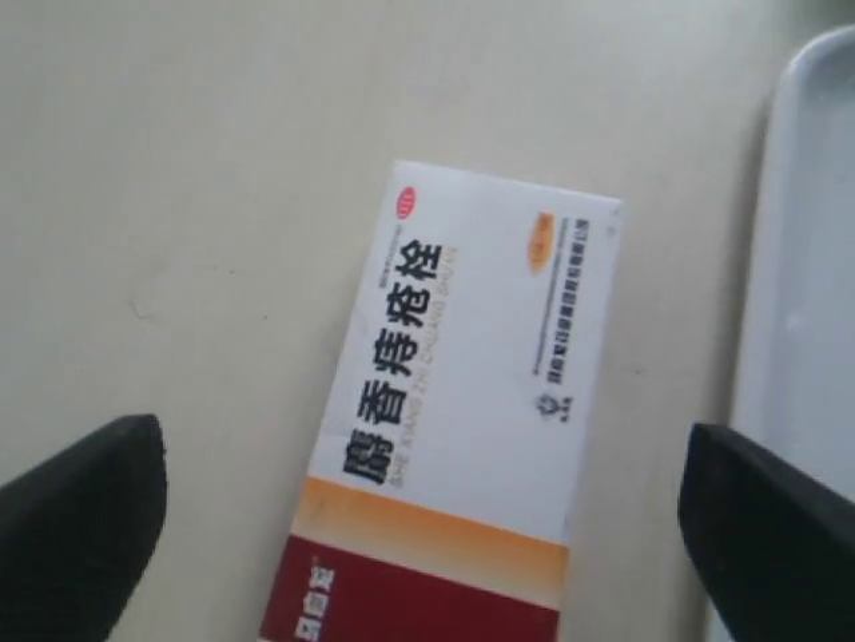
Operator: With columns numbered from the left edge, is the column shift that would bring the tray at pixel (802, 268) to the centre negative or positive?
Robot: negative
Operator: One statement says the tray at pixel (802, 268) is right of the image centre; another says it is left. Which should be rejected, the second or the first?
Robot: the second
